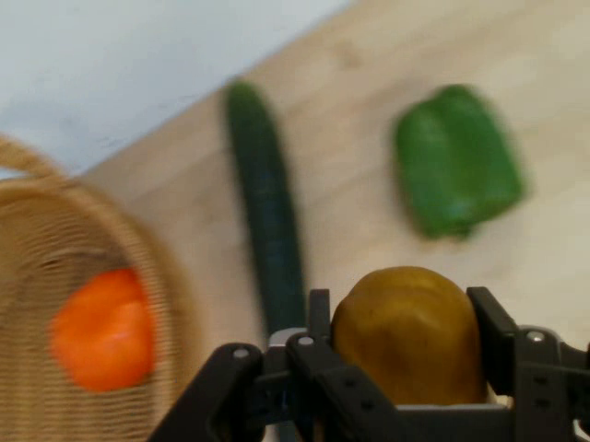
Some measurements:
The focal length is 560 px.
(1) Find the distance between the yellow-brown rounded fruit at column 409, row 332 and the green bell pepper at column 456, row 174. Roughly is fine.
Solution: 18 cm.
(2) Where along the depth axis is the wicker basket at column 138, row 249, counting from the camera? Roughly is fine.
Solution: 35 cm.
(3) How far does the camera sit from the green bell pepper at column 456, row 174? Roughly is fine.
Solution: 31 cm.
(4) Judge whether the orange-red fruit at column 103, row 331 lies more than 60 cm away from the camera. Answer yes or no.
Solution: No.
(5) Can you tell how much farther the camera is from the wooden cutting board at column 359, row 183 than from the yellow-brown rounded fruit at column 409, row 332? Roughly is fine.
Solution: 24 cm.
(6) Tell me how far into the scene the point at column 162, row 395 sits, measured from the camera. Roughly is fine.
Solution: 33 cm.
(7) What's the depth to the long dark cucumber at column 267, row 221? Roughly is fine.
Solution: 38 cm.
